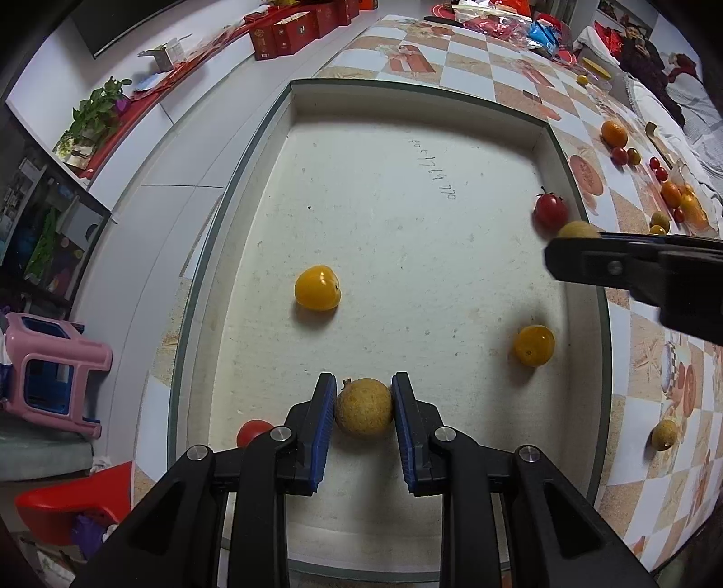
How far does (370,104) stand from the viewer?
0.573 feet

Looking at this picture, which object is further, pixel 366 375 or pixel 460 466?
pixel 366 375

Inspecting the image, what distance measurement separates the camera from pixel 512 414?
0.13 m

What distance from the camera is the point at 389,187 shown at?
163mm

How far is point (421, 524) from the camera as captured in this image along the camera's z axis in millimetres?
111

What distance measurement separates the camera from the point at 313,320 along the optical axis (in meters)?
0.14

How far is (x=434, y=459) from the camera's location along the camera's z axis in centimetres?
7.3

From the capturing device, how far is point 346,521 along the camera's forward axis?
0.368ft

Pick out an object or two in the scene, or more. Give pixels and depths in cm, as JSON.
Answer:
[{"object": "red cherry tomato", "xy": [549, 210], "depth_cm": 14.6}]

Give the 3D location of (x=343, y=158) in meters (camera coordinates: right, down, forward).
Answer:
(-0.014, -0.103, 0.171)

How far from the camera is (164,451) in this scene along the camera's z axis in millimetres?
119

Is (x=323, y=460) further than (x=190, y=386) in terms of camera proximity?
No

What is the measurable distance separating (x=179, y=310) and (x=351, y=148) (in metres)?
0.16

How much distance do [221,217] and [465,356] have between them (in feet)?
0.47

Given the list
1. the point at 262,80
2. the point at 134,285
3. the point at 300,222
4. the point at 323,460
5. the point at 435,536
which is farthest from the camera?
the point at 262,80

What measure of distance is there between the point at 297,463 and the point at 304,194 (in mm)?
150

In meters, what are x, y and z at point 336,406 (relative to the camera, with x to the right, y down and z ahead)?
(-0.012, 0.041, 0.112)

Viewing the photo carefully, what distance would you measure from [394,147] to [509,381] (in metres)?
0.17
